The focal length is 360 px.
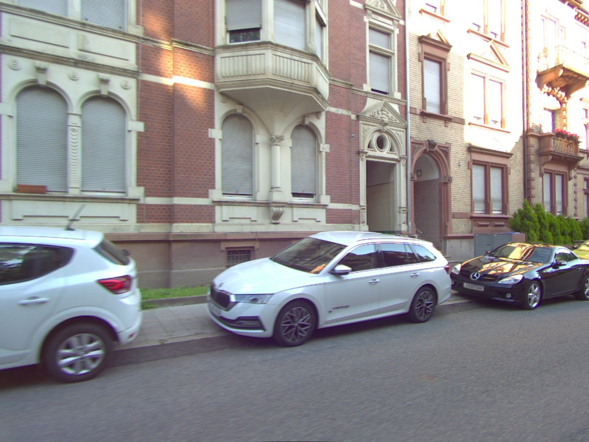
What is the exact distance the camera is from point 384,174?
46.0 ft

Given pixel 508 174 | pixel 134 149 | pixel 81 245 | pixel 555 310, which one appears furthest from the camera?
pixel 508 174

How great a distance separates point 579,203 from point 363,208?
16.2 m

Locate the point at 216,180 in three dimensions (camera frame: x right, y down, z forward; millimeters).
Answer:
(-2049, -1030, 9568)

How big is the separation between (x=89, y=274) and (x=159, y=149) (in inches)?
229

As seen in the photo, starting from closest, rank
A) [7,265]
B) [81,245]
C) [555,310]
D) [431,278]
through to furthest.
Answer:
1. [7,265]
2. [81,245]
3. [431,278]
4. [555,310]

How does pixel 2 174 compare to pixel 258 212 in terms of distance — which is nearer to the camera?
pixel 2 174

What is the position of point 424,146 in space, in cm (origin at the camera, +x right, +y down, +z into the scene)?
(500, -277, 1393)

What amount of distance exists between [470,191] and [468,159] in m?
1.35

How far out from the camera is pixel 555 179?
19.0 meters

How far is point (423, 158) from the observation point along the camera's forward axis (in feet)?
50.4

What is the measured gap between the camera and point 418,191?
51.2 ft

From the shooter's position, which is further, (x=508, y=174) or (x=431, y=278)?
(x=508, y=174)

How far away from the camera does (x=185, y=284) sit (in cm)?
824

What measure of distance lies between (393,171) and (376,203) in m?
1.57

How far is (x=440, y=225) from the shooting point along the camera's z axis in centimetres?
1455

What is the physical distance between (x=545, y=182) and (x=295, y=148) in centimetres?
1477

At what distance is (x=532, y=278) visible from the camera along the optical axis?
759 cm

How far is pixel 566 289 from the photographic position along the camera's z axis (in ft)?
28.0

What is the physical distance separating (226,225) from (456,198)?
32.8 feet

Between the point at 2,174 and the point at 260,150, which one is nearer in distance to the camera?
the point at 2,174

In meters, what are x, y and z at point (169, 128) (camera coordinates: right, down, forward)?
(-3.15, -2.25, 9.21)

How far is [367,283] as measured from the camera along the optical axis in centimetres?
569
